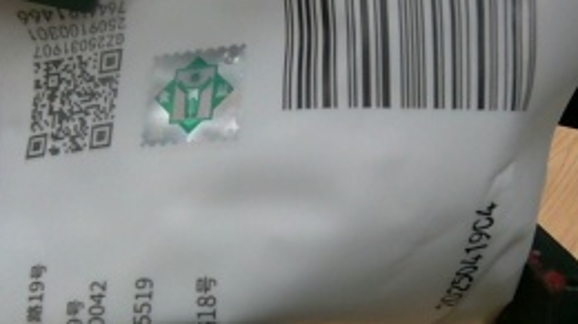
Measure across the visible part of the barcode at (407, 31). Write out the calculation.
True size ~ 2.7 cm
Endpoints: (285, 31), (534, 31)
Apparent size = 534 - 285 = 249 px
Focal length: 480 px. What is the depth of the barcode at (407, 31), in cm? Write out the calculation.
Depth = focal length * true size / apparent size = 480 * 2.7 / 249 = 5.2 cm
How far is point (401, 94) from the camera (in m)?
0.053
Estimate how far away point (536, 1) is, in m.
0.052
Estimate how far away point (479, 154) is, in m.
0.055
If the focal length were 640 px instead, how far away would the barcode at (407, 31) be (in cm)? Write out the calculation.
Depth = focal length * true size / apparent size = 640 * 2.7 / 249 = 6.9 cm
